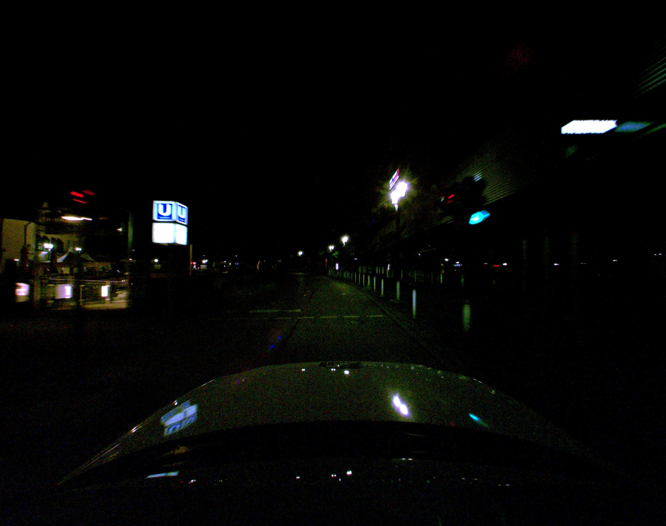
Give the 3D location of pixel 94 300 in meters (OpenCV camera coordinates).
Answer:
(-11.59, 1.79, 12.94)

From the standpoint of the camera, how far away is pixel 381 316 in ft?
25.3

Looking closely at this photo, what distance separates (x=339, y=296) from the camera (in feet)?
42.7

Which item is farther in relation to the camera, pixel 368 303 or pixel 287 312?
pixel 368 303

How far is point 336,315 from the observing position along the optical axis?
809 cm

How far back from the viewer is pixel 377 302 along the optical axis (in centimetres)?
1026

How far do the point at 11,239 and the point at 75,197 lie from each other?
39124mm

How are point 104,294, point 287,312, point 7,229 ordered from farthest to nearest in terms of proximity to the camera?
point 7,229, point 104,294, point 287,312

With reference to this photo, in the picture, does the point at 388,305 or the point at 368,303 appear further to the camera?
the point at 368,303

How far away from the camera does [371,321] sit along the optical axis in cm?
715

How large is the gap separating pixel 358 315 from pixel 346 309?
1461 mm

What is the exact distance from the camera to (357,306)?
382 inches

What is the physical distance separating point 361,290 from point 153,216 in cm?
1058

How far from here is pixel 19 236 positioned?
29705mm

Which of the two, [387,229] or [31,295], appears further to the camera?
[387,229]

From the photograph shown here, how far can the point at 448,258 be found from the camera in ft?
44.4

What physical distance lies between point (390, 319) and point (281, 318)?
3.19 meters

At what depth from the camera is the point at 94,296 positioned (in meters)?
13.0

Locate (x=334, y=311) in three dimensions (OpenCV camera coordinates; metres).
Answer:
(0.08, 1.64, 9.00)

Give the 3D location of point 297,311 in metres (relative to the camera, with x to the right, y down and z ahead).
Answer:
(-1.18, 1.65, 9.02)

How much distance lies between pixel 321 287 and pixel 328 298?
6.36 metres

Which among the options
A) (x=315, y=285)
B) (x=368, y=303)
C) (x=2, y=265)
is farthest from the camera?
(x=2, y=265)

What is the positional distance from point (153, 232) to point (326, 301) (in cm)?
692
